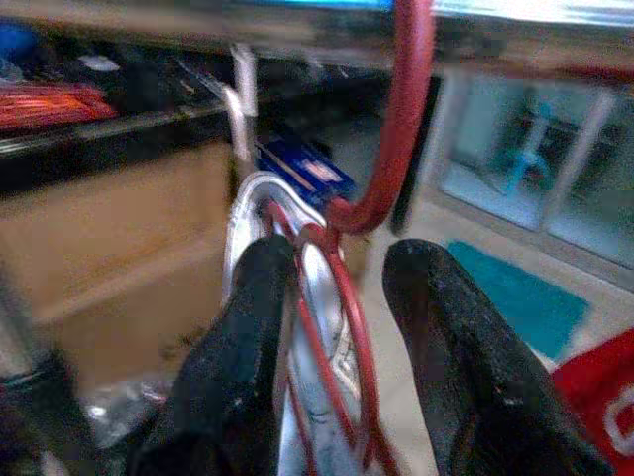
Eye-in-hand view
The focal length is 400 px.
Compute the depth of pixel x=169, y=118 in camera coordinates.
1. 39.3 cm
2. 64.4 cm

2

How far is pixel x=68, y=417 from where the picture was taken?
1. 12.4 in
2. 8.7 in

2

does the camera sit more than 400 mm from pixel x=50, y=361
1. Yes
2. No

2

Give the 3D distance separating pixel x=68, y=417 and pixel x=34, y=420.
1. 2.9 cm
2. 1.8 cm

2

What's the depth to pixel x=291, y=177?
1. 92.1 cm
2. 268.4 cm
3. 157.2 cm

1

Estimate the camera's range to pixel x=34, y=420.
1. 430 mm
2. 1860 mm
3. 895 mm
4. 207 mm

4

